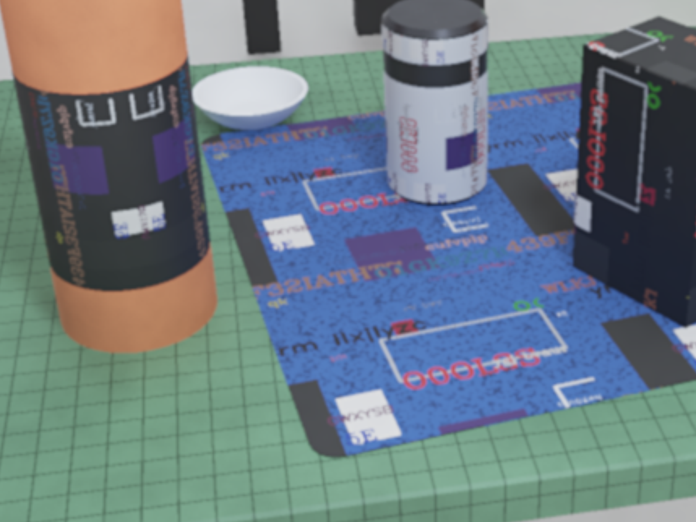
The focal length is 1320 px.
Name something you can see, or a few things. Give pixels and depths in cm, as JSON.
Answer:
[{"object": "bowl", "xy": [250, 96], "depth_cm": 99.9}, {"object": "can", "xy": [435, 98], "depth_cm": 81.2}]

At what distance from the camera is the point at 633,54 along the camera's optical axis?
0.696m

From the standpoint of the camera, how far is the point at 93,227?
0.697 meters

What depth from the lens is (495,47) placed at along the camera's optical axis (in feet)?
3.533

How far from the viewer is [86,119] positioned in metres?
0.664

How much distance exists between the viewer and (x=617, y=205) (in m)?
0.735

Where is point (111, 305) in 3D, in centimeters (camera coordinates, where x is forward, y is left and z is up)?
(72.2, 12.6, -2.4)

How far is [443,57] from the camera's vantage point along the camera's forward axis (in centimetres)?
79.8

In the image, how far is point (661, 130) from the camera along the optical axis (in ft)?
2.251

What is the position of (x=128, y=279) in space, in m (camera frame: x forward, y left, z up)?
(0.714, 0.115, -0.010)

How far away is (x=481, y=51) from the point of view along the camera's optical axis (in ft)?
2.661
